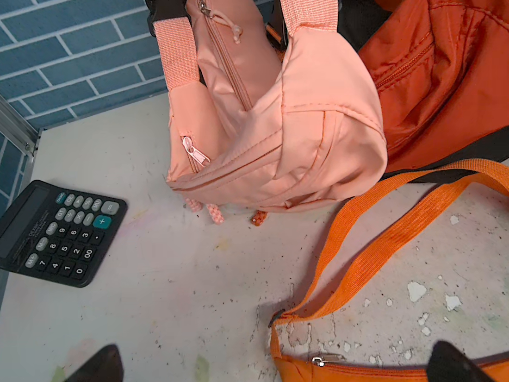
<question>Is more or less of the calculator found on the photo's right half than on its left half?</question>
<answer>Less</answer>
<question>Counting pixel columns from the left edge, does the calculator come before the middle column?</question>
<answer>Yes</answer>
